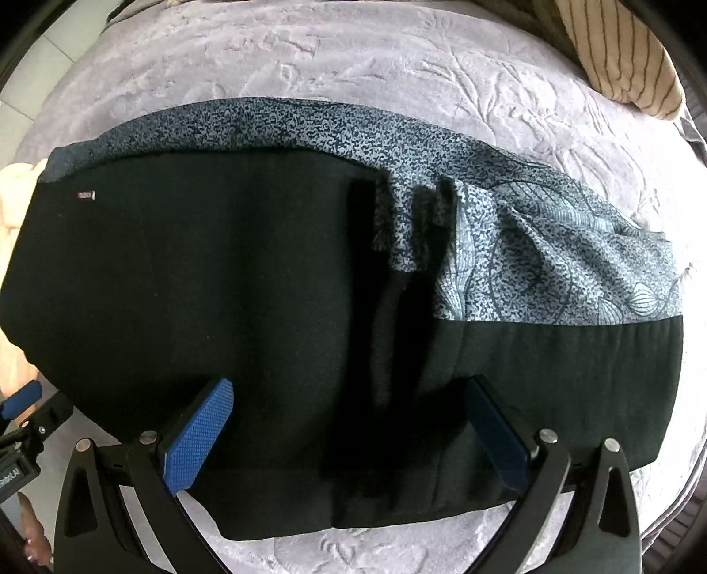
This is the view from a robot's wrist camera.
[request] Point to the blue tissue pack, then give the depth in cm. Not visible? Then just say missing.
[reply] missing
[request] Is there a blue-grey patterned fabric in this image? Return a boolean.
[reply] True
[request] Give a pixel on the pants, and its distance along the optical axis in cm. Not visible? Then just say missing.
[reply] (x=221, y=310), 10.4cm
[request] please estimate depth for point (x=270, y=419)
[cm] Leave out the unit.
[reply] 10.1
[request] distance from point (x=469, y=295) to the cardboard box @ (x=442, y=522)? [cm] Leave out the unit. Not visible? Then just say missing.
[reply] missing
[request] Now find how far point (x=287, y=255) is from point (x=370, y=529). [cm] Leave out the unit.
[reply] 14.4
